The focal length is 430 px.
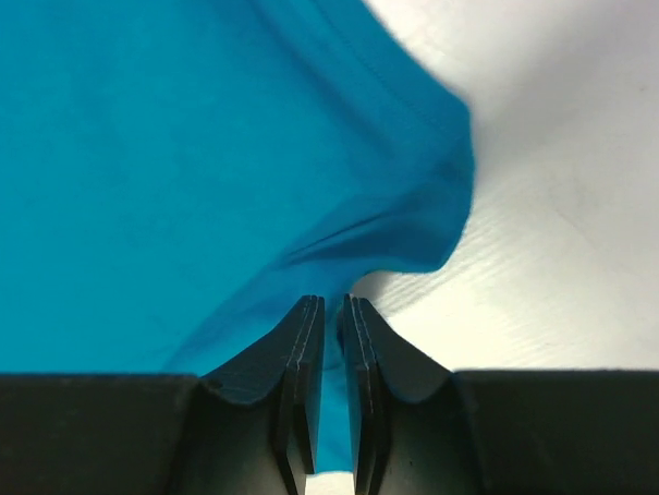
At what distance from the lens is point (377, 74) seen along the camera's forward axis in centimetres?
16.2

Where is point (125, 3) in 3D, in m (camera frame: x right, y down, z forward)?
(-0.079, -0.095, 0.165)

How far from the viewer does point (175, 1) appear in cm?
16.1

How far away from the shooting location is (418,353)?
90 mm

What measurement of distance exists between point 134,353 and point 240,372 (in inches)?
8.54

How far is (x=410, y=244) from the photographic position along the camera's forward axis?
19.3cm

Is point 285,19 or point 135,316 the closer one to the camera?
point 285,19

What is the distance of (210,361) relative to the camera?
25.5 centimetres

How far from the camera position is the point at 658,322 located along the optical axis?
183mm

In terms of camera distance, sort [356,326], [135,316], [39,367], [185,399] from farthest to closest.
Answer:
[39,367], [135,316], [356,326], [185,399]

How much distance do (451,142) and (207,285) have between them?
0.461ft

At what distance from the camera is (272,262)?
210mm

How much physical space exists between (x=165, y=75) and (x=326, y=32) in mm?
70

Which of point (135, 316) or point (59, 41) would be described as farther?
point (135, 316)

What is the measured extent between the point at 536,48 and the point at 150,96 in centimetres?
15.4

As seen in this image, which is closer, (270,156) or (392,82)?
(392,82)

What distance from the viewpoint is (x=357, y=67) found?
161 millimetres

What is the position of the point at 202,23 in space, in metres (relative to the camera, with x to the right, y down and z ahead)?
(-0.049, -0.086, 0.163)

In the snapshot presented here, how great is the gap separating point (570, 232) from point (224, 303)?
0.169 m

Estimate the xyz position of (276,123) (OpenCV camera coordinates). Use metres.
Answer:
(-0.022, -0.051, 0.178)

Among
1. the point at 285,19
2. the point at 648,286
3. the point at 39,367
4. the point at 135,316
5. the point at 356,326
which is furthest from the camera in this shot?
the point at 39,367

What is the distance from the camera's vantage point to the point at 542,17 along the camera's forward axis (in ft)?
0.482

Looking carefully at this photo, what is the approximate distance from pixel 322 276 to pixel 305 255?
0.044 ft
